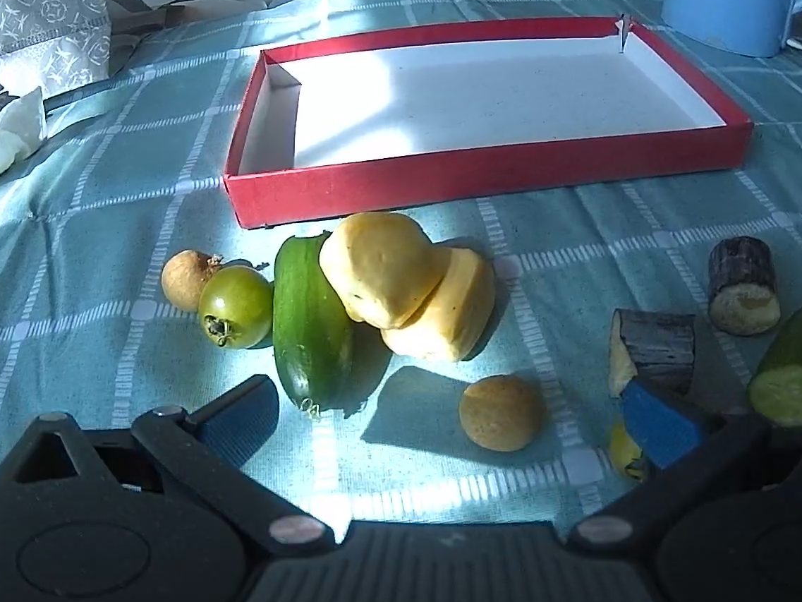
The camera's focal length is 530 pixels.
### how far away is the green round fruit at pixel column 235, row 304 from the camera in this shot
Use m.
0.196 metres.

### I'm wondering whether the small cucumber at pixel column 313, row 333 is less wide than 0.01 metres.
No.

